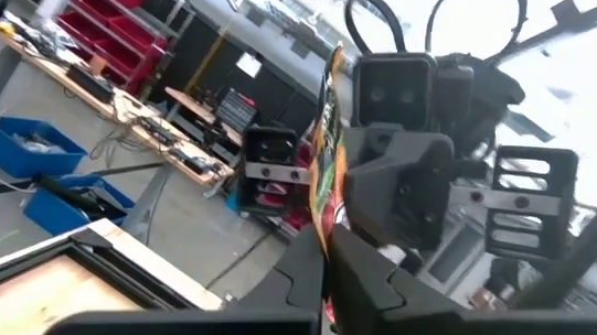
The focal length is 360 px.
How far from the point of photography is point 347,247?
8.5cm

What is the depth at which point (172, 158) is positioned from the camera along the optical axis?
6.026 ft

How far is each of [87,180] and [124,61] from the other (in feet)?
8.48

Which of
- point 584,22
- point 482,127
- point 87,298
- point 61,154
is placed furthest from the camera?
point 61,154

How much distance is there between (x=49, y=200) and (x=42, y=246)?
166.7 cm

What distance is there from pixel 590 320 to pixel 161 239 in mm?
2932

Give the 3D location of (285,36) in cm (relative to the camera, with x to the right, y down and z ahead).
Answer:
(-17.8, -174.0, 481.6)

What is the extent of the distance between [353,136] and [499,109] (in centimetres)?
12.7

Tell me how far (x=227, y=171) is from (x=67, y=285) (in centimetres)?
179.3

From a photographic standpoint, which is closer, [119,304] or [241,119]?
[119,304]

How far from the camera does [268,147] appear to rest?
0.781ft

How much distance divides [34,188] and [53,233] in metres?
0.41

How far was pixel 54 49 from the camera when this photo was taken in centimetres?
208.1

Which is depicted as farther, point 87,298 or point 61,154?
point 61,154

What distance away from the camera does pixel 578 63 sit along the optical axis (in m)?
3.15

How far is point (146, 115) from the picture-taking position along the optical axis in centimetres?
220.9

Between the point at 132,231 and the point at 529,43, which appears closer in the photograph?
the point at 529,43

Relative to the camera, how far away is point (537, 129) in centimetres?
387.4

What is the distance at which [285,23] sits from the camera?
15.742ft

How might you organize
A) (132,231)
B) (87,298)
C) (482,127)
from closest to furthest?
(482,127) → (87,298) → (132,231)

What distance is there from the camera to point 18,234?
1.80 m

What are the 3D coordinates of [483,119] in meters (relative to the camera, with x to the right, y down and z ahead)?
(0.129, -0.033, 0.251)

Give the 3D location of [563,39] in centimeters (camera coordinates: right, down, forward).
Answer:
(129.9, -63.0, 177.9)
